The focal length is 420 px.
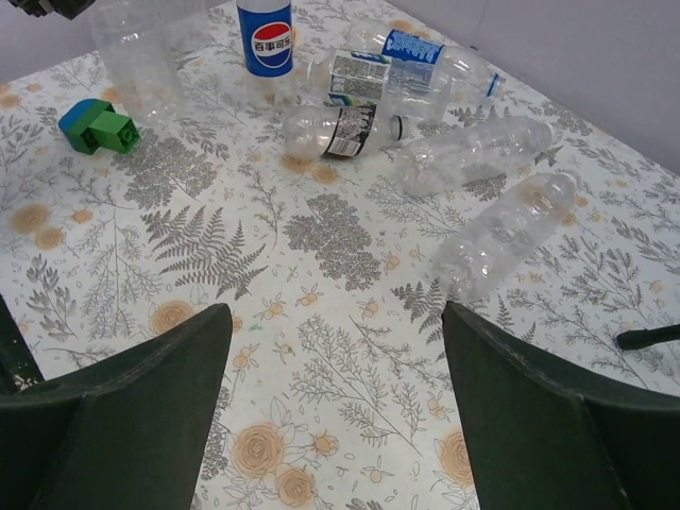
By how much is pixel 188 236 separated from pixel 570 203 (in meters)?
0.42

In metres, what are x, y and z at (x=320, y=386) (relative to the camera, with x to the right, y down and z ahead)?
(-0.018, 0.112, 0.369)

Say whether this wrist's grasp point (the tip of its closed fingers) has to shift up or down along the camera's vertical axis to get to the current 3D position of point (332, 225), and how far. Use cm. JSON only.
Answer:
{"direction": "up", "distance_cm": 5.7}

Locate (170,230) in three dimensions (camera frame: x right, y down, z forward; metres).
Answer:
(-0.185, -0.032, 0.452)

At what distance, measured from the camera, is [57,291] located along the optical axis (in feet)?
1.34

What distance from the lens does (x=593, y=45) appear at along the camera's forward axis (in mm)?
538

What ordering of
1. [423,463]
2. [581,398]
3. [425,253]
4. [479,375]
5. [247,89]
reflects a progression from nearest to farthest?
[581,398] < [479,375] < [423,463] < [425,253] < [247,89]

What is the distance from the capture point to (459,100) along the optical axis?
23.25 inches

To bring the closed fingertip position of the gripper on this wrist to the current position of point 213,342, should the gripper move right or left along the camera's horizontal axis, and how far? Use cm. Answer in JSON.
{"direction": "left", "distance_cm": 3.8}

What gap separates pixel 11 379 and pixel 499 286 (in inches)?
18.59

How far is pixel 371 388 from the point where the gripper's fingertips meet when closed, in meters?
0.24

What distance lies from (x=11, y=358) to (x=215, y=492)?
0.23 m

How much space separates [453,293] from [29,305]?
41.7 centimetres

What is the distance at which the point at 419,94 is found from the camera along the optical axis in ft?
1.77

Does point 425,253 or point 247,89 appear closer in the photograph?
point 425,253

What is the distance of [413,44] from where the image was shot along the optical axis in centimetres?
55.9

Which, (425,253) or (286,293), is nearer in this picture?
(286,293)

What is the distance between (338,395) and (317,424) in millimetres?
30

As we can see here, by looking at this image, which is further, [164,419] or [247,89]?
[247,89]

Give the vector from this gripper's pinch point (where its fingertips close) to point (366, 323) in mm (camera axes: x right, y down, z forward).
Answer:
(26, 42, 254)

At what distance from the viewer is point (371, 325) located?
1.320ft

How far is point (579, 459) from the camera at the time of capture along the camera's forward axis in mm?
65

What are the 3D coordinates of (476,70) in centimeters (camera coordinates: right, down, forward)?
(18.4, -25.5, 56.0)

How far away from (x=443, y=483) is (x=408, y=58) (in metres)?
0.50

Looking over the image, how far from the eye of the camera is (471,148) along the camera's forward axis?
1.513ft

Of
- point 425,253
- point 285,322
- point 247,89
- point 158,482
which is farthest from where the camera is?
point 247,89

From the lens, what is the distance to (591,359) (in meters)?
0.39
